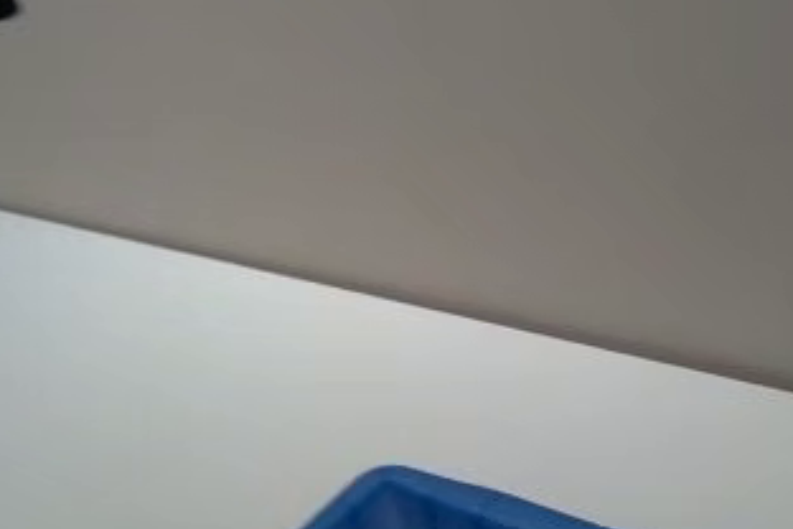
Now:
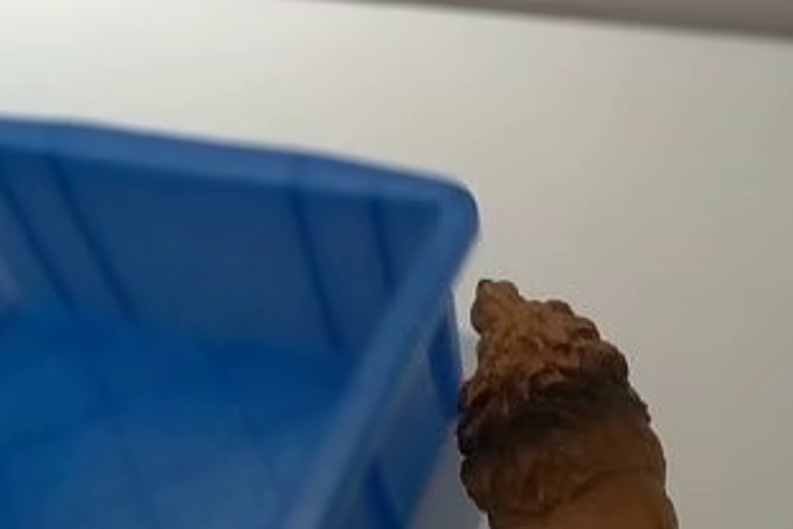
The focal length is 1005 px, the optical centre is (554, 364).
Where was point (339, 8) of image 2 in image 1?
[693, 377]
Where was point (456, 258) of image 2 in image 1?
out of view
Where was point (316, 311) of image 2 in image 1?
out of view
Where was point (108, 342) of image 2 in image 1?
out of view
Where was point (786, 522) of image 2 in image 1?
out of view
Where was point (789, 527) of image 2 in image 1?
out of view
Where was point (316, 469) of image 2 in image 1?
out of view
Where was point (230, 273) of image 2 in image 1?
out of view
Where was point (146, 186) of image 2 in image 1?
out of view
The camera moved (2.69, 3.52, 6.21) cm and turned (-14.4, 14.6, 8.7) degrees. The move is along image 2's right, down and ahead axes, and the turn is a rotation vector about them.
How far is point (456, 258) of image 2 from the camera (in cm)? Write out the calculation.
In image 1: out of view, so can't triangulate
Estimated depth ~ 24.6 cm
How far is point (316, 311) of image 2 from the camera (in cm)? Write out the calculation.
In image 1: out of view, so can't triangulate
Estimated depth ~ 30.0 cm
